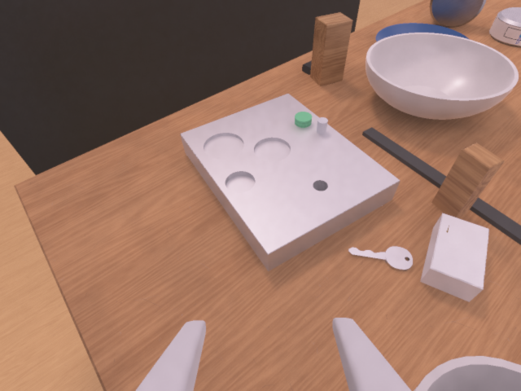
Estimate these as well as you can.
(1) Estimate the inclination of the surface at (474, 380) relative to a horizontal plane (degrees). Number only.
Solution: 84
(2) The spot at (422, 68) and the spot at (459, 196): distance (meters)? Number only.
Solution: 0.256
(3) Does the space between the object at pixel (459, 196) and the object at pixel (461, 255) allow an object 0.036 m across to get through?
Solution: no
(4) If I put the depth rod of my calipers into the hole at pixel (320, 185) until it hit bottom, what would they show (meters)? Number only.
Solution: 0.013
